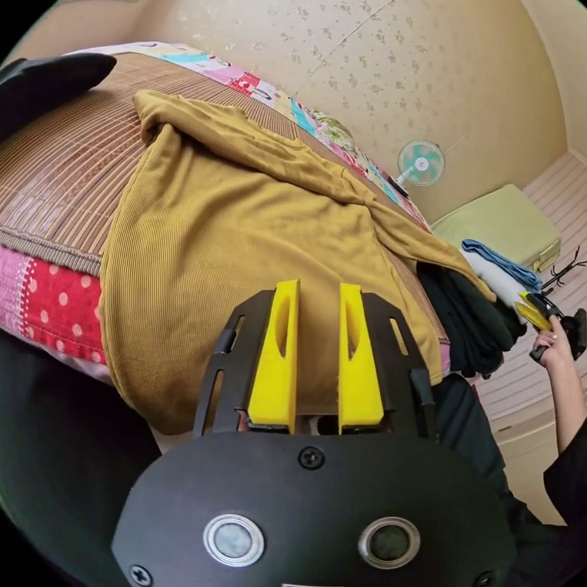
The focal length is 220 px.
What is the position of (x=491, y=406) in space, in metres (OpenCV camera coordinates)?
(2.478, 1.500, 1.790)

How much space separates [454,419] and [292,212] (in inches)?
20.59

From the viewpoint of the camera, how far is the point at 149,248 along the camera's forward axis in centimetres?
13.8

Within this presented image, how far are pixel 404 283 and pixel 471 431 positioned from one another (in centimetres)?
37.7

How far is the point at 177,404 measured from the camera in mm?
151

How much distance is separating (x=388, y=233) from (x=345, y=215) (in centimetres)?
15.3

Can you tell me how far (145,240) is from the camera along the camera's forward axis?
13.8 cm

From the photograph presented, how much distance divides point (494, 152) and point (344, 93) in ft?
5.704

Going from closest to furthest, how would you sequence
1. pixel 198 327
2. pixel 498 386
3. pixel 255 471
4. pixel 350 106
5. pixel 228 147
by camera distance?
pixel 255 471, pixel 198 327, pixel 228 147, pixel 350 106, pixel 498 386

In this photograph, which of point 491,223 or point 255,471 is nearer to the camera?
point 255,471

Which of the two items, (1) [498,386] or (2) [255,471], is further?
(1) [498,386]

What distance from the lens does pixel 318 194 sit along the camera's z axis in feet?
1.317

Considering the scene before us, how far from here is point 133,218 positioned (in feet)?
0.453

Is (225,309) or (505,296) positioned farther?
(505,296)

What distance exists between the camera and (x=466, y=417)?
1.115 feet

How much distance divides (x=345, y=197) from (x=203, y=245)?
0.379 m

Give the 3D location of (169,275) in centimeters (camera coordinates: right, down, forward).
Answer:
(-8.8, -1.2, 14.1)

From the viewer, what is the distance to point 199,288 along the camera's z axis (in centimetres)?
15.4

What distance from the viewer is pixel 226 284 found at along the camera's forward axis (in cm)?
17.0

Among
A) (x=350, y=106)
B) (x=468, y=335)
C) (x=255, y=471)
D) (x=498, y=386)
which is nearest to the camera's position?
(x=255, y=471)

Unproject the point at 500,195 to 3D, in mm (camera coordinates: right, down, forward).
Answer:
(2380, -1164, 1616)

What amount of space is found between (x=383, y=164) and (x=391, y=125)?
1.222 ft

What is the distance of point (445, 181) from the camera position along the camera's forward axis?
172.4cm
